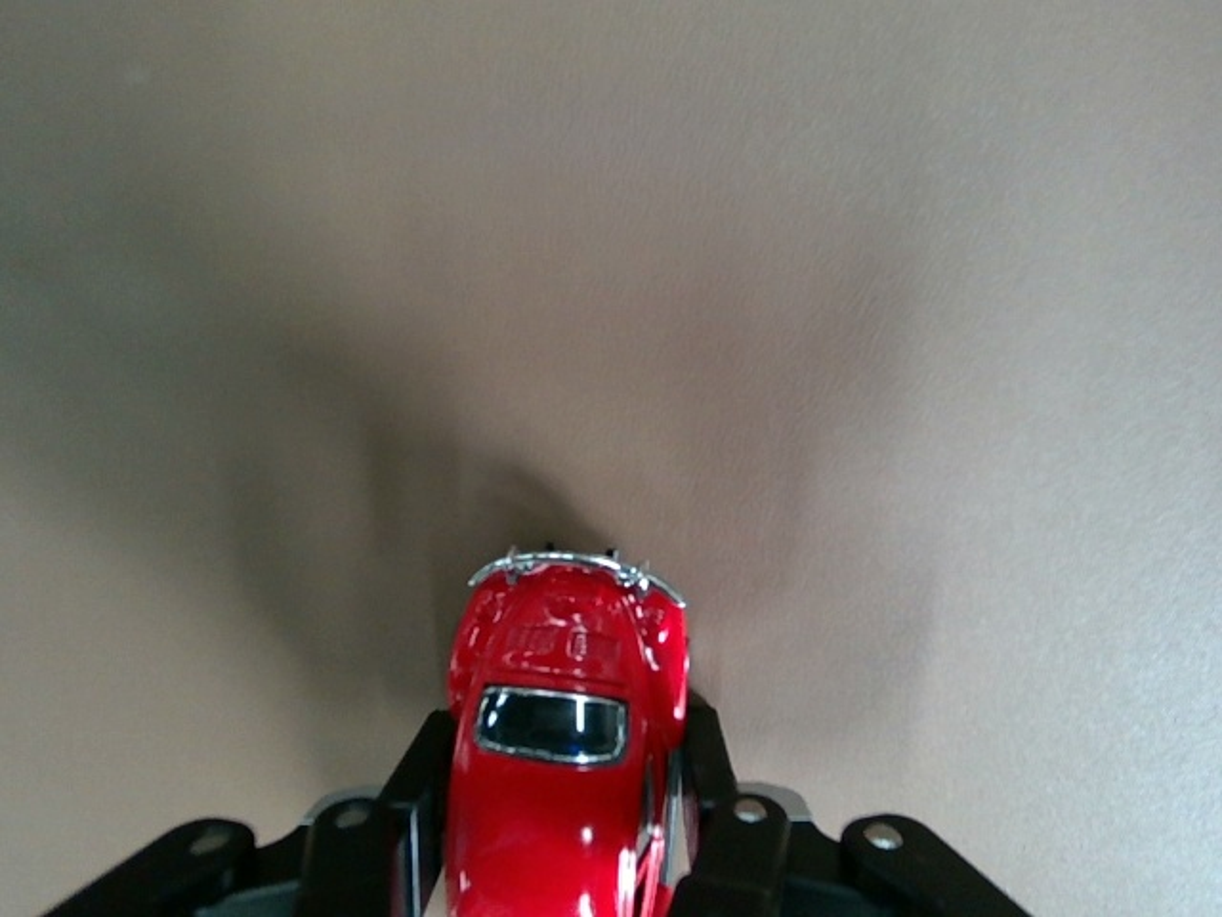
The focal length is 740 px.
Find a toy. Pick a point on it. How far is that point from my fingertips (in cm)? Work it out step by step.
Where the fingertips would meet: at (570, 746), depth ≈ 16.4 cm
Toy: at (566, 749), depth ≈ 12.0 cm
Forward = object depth - fingertip depth = 12.0 - 16.4 = -4.4 cm
Right of the fingertips ≈ 0.2 cm
Down from the fingertips ≈ -1.6 cm
Straight-line distance = √(forward² + right² + down²) = √((-4.4)² + 0.2² + (-1.6)²) = 4.7 cm
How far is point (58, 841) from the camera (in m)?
0.197
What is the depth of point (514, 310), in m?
0.143
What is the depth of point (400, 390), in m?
0.150
